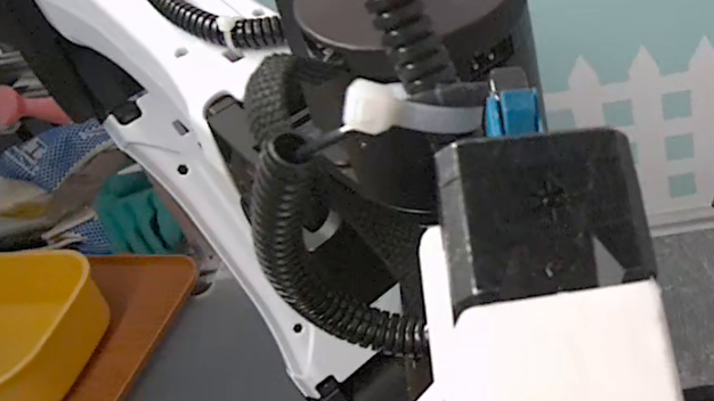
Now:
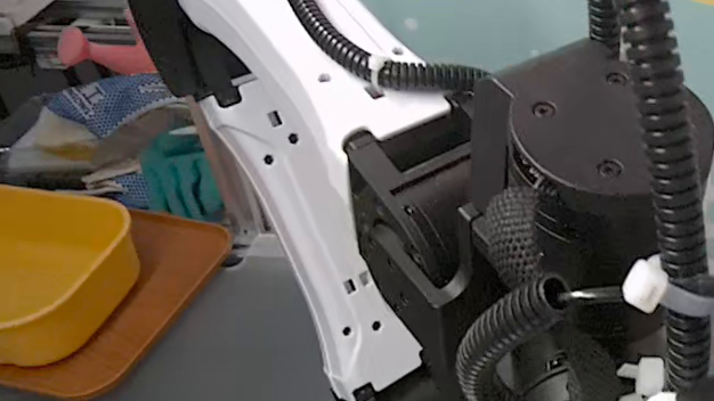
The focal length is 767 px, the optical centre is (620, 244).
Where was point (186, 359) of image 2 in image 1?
[168, 392]
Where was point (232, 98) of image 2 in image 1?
[131, 113]
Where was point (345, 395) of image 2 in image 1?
[309, 392]
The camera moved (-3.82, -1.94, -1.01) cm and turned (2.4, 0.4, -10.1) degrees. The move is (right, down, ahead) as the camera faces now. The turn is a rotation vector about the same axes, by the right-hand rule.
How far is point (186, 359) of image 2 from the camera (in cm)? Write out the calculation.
In image 1: (168, 392)
Lens distortion: small, but non-square pixels can throw off triangulation
Estimated depth ≈ 70.5 cm
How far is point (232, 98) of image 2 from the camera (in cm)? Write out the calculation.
In image 1: (131, 113)
Lens distortion: small, but non-square pixels can throw off triangulation
Estimated depth ≈ 42.7 cm
